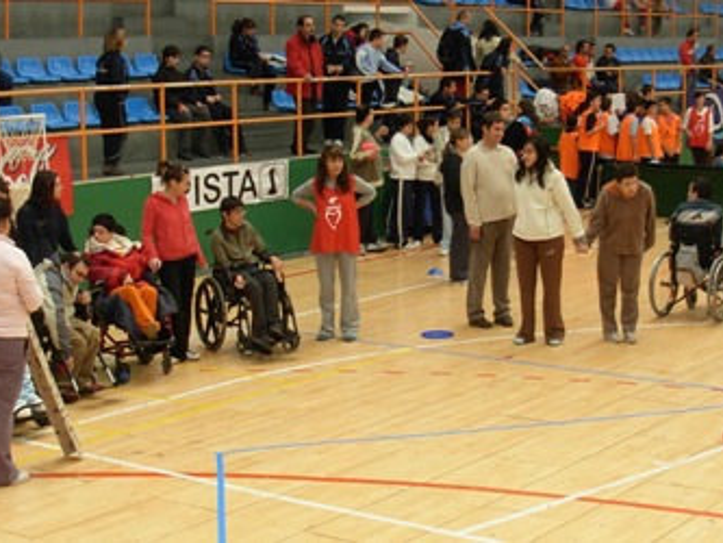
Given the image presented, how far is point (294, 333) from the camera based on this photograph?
1280 centimetres

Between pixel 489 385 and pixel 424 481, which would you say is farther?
pixel 489 385

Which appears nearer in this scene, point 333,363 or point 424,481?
point 424,481

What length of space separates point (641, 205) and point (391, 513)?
208 inches

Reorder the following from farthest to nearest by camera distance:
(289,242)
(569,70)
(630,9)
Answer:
(630,9) → (569,70) → (289,242)

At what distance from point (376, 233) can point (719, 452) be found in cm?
967

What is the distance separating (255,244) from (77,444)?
3451mm

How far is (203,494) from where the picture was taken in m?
8.86

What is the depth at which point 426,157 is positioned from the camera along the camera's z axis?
1805cm

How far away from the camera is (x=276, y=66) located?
20590 millimetres

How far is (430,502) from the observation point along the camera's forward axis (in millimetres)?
8595

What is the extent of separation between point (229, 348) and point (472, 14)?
14.5 metres

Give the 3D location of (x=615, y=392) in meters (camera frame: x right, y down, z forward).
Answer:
(1.80, 0.85, 11.30)

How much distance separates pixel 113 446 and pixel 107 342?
284cm

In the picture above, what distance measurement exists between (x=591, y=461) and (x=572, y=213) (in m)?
3.70

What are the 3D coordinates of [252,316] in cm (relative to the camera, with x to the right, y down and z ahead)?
(-85, 35, 1252)

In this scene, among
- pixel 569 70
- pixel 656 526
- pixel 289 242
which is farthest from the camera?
pixel 569 70

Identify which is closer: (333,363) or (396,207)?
(333,363)

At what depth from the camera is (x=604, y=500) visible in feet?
28.3

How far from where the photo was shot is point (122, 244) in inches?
473

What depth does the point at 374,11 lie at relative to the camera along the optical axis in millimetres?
24970

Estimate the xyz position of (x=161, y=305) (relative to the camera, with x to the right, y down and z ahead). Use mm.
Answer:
(-1485, 250, 11870)

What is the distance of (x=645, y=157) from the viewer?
849 inches
